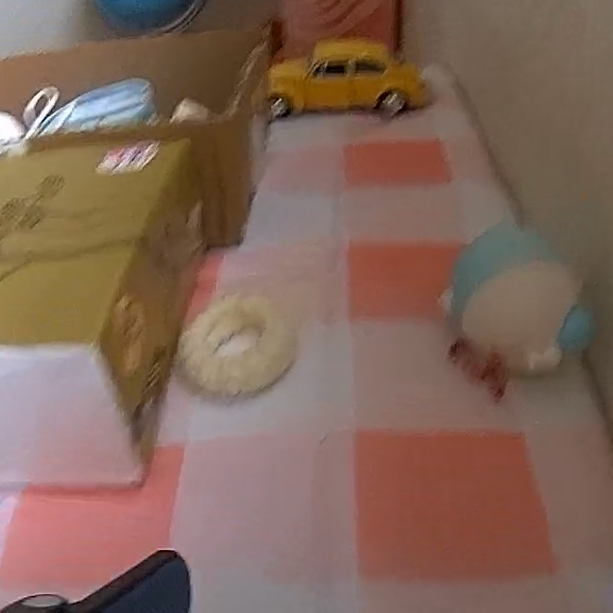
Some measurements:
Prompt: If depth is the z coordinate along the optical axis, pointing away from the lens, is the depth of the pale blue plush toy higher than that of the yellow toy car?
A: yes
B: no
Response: B

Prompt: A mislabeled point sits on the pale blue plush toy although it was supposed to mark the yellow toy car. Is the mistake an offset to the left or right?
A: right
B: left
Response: A

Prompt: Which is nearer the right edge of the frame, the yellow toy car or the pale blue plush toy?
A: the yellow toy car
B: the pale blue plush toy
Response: B

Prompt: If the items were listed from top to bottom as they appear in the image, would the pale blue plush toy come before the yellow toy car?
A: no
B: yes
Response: A

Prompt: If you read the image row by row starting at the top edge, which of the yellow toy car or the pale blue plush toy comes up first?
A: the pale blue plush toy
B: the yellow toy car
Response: B

